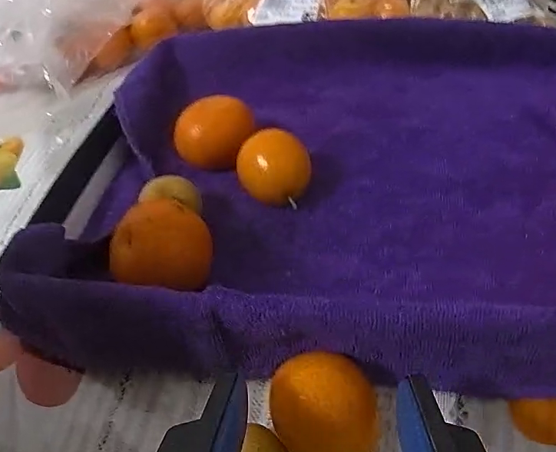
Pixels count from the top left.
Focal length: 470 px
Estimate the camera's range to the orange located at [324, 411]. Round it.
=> approximately 12 cm
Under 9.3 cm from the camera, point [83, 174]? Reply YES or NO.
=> NO
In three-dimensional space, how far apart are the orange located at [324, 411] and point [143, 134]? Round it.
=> approximately 18 cm
